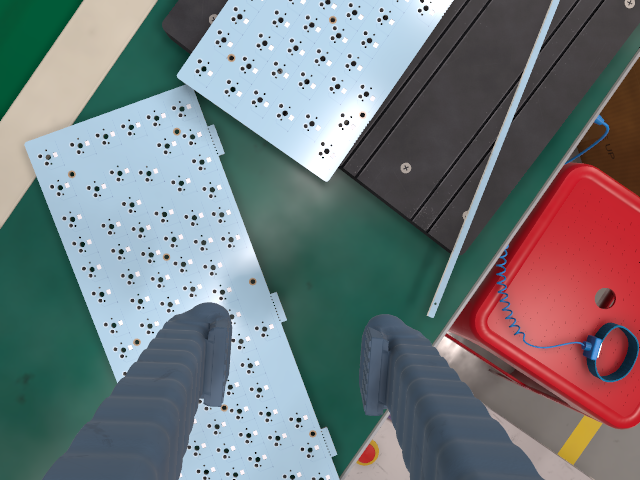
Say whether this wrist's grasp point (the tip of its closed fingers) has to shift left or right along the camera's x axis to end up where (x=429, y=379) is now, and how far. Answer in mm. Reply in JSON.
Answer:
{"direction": "right", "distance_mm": 53}

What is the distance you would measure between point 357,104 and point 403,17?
6.7 centimetres

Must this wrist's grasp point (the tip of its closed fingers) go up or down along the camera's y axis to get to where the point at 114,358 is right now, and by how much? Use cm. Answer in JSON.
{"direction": "down", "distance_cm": 2.3}

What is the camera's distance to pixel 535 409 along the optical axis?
1187 millimetres

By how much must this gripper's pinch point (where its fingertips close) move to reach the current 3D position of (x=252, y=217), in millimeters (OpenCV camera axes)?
(-36, -78, 107)

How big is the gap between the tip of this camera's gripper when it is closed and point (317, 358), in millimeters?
116

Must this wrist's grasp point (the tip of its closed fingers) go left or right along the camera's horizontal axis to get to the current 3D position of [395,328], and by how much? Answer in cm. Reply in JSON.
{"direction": "right", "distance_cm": 5.2}

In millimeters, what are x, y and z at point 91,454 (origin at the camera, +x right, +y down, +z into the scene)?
(-50, 47, 123)

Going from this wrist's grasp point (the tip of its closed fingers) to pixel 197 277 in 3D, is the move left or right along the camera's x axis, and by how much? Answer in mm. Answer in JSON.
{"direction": "left", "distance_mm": 75}

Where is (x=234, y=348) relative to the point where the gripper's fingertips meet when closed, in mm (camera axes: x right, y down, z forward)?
(-49, 17, 106)

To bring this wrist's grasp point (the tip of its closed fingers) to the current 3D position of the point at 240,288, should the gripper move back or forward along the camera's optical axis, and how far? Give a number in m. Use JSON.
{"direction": "forward", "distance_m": 0.105}

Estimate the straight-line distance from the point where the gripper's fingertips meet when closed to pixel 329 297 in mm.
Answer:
114

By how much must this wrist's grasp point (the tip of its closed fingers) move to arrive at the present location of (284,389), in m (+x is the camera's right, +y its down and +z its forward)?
(-0.013, 0.047, 0.109)

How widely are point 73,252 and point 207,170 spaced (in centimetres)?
11.2

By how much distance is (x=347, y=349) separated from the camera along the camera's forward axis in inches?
16.11

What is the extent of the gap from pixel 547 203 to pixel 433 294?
1.219ft

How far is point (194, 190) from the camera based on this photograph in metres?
0.397

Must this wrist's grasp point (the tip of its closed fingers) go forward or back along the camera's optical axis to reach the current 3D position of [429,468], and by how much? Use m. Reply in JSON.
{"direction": "back", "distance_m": 0.141}

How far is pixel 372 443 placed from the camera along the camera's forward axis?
3.056ft

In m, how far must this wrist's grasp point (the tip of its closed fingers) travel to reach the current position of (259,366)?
0.116
